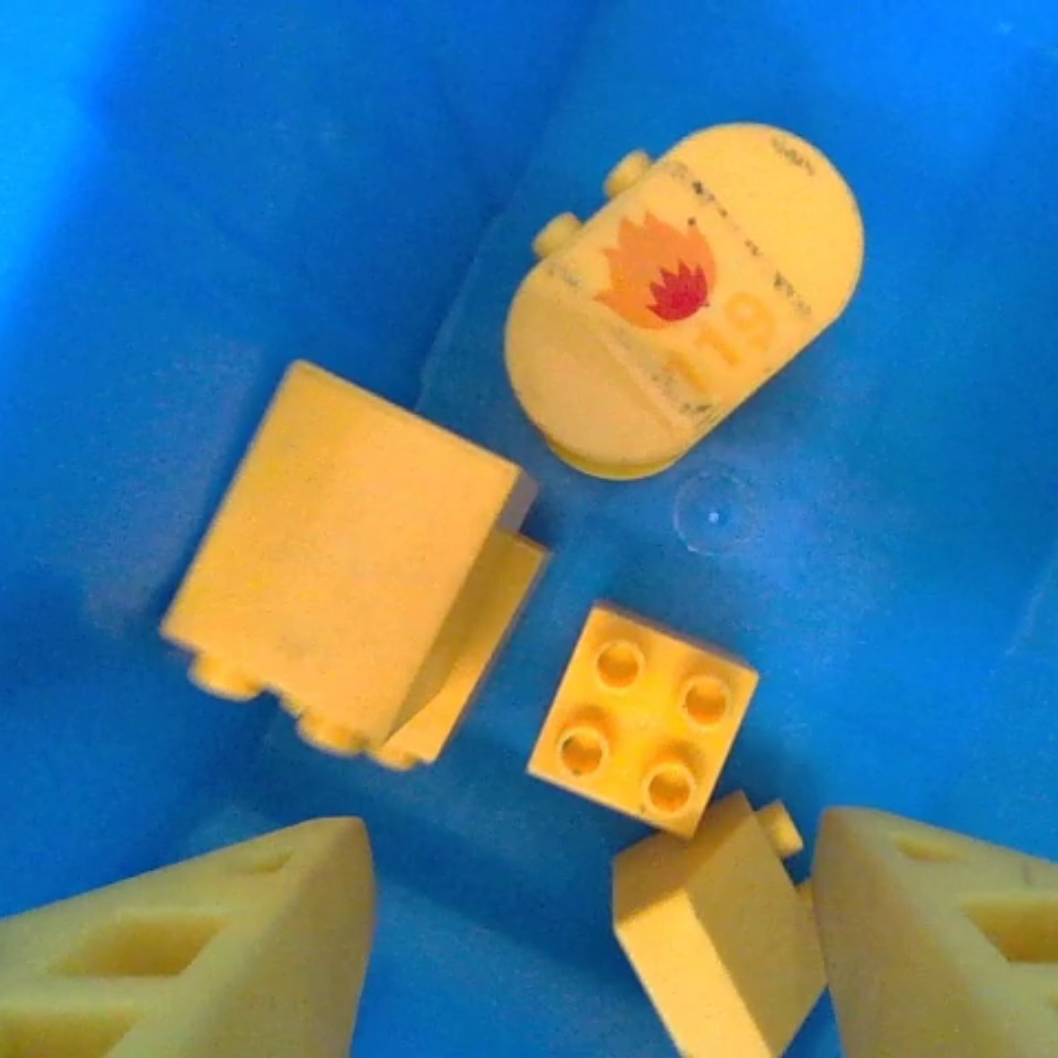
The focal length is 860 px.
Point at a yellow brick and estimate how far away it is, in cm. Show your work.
Pixel: (649, 710)
Edge pixels: (608, 806), (678, 635)
Size in pixels = √((678 − 608)² + (806 − 635)²) = 185 px
Physical size ≈ 3.2 cm
Distance = focal length × physical size / size in pixels = 860 × 3.2 / 185 = 14.9 cm
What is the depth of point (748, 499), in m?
0.169
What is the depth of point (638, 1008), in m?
0.168
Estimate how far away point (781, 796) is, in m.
0.168
